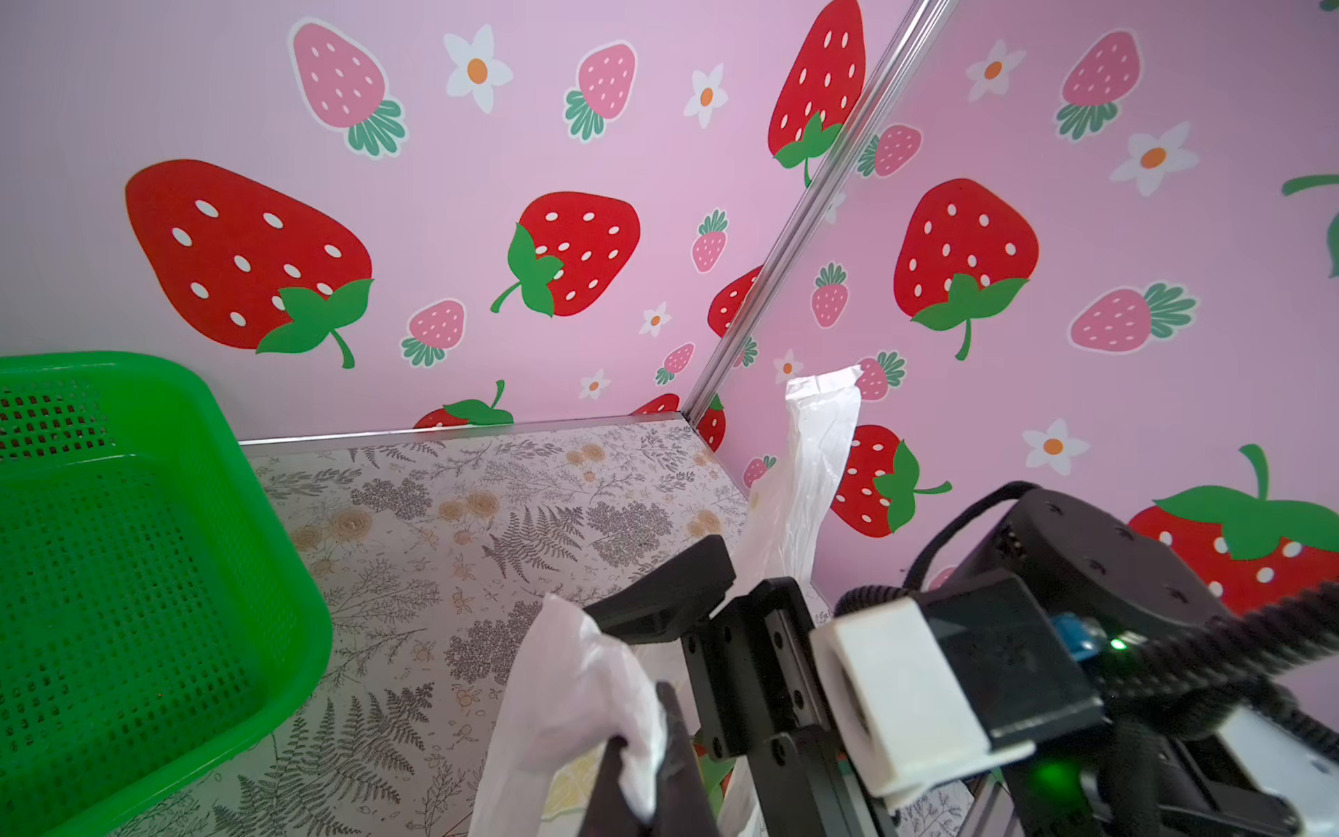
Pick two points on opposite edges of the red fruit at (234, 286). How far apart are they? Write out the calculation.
Real span ≈ 15.6 cm
Opposite edges: (213, 339), (274, 190)
Span in pixels = √((274 − 213)² + (339 − 190)²) = 161 px
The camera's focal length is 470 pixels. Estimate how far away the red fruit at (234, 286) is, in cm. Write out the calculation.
Depth = focal length × real span ÷ span in pixels = 470 × 15.6 ÷ 161 = 45.5 cm
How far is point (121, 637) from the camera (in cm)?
37.1
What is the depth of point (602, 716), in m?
0.087
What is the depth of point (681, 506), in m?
0.773
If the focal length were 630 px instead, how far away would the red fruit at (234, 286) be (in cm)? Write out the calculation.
Depth = focal length × real span ÷ span in pixels = 630 × 15.6 ÷ 161 = 61.0 cm
